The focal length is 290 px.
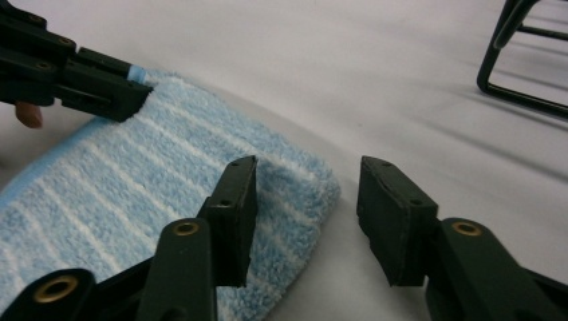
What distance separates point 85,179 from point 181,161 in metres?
0.050

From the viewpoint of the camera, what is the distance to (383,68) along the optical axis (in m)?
0.147

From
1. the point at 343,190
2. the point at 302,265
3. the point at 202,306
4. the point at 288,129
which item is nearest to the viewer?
the point at 202,306

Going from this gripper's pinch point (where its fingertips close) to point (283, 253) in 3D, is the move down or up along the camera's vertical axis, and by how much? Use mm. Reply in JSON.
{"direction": "down", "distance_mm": 22}

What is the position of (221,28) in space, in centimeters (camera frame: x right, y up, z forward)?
(-4.3, 9.2, 20.2)

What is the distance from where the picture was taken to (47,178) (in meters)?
0.139

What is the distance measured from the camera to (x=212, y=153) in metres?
0.115

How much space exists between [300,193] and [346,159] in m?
0.043

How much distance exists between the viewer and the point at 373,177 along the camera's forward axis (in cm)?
8.4

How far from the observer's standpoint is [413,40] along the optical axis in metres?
0.150

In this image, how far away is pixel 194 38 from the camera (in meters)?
0.206

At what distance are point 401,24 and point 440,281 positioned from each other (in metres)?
0.140

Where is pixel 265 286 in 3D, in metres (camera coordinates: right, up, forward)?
(-0.005, -0.038, 0.086)

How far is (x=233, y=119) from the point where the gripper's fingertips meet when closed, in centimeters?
4.3

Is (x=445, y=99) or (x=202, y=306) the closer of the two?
(x=202, y=306)

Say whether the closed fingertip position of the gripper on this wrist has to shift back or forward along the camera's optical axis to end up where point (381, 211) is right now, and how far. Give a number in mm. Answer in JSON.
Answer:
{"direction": "back", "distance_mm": 32}

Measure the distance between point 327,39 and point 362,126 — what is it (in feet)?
0.213

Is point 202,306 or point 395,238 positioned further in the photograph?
point 395,238

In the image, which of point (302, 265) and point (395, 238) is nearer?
point (395, 238)

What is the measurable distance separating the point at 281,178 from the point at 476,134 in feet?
0.274

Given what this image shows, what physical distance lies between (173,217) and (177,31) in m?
0.168

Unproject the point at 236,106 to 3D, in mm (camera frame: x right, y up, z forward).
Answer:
(-26, 30, 163)

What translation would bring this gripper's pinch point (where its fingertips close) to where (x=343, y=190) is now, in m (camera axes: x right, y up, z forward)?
(0.016, -0.006, 0.009)

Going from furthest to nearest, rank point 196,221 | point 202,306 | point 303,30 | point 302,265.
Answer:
point 303,30, point 302,265, point 196,221, point 202,306

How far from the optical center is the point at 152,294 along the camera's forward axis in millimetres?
48

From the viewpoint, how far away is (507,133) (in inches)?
4.53

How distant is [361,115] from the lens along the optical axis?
0.451 ft
